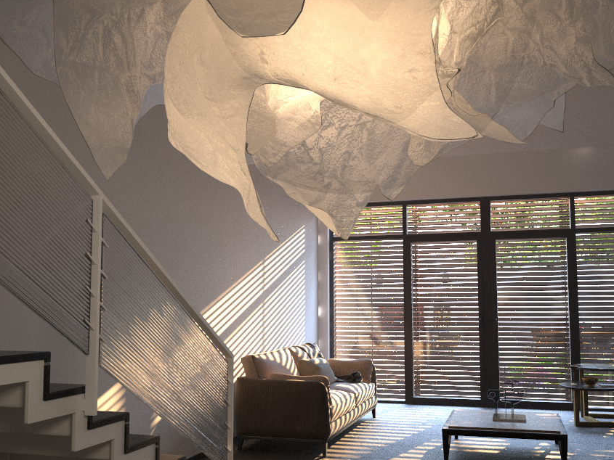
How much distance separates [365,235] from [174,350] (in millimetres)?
6199

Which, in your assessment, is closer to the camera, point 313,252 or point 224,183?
point 224,183

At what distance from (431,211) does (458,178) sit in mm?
612

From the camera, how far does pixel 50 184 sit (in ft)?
8.80

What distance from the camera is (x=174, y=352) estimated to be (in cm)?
356

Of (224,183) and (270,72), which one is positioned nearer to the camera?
(270,72)

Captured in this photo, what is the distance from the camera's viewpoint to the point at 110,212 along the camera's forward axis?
308 cm

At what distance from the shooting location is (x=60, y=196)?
2.74m

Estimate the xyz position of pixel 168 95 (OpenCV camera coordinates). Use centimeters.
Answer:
(-17, -16, 79)

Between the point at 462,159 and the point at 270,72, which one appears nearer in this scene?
the point at 270,72

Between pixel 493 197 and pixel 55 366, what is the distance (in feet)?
21.6

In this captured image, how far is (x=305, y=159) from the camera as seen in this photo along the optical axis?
1.01 m

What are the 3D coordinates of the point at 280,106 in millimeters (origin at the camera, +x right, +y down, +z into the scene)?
(-39, -178, 936)

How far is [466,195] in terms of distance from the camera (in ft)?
29.4

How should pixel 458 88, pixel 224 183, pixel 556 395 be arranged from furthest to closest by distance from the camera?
pixel 556 395 > pixel 224 183 > pixel 458 88

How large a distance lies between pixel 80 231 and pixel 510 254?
23.4 ft

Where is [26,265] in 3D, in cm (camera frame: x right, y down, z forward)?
(-109, 14, 253)

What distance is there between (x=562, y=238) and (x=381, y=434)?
12.7 feet

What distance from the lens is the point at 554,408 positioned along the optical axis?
8395 mm

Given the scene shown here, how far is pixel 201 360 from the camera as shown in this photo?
387 cm

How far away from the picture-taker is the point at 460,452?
234 inches

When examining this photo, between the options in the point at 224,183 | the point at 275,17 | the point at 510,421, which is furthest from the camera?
the point at 224,183

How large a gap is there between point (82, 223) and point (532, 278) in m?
7.19
